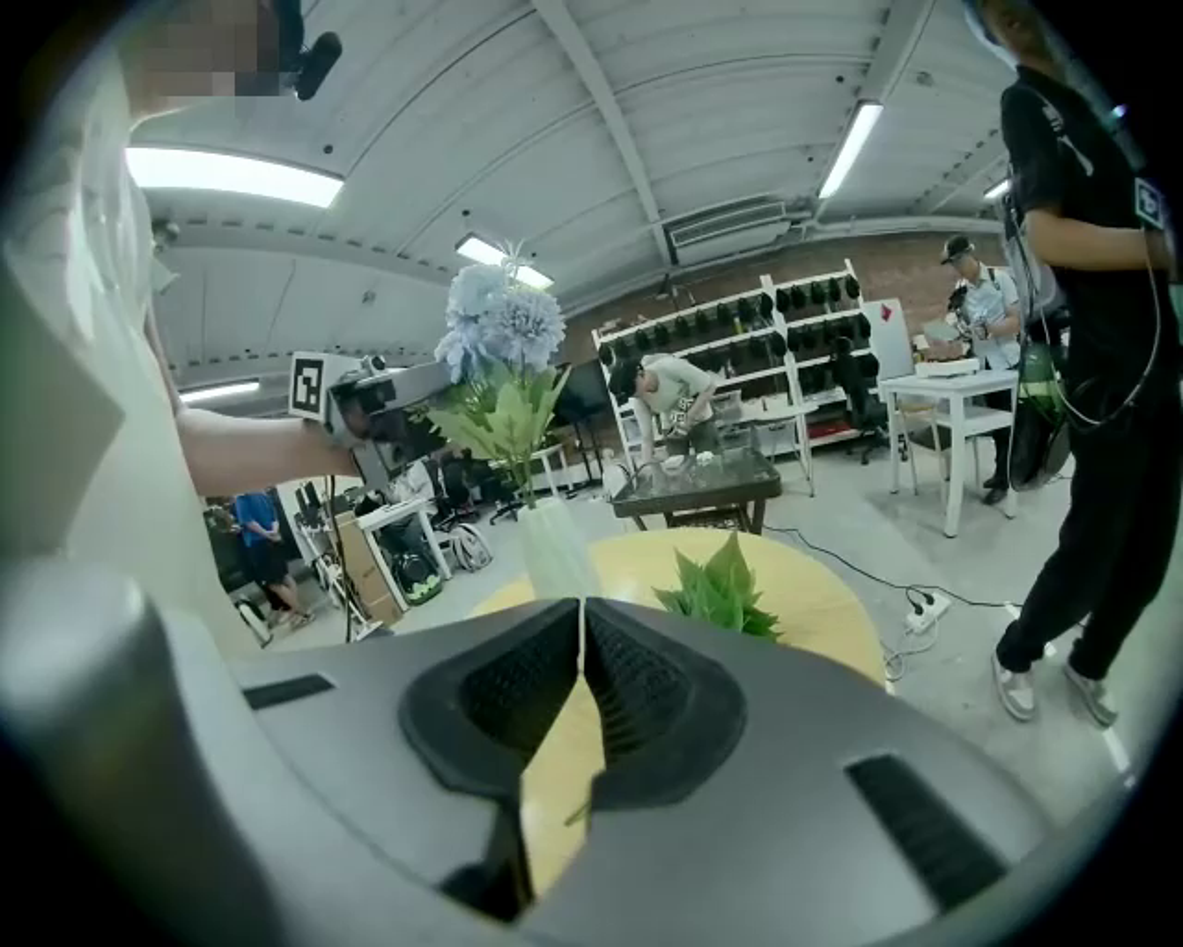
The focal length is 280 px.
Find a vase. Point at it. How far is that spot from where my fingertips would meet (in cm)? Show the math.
Where the fingertips would meet: at (571, 595), depth ~ 10.7 cm
Vase: at (549, 550), depth ~ 25.6 cm
Forward = object depth - fingertip depth = 25.6 - 10.7 = 14.9 cm
Right of the fingertips ~ -3.0 cm
Down from the fingertips ~ 2.9 cm
Distance = sqrt(forward**2 + right**2 + down**2) = sqrt(14.9**2 + (-3.0)**2 + 2.9**2) = 15.5 cm
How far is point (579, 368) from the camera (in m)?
3.67
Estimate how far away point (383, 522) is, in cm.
186.5
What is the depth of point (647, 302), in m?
3.40
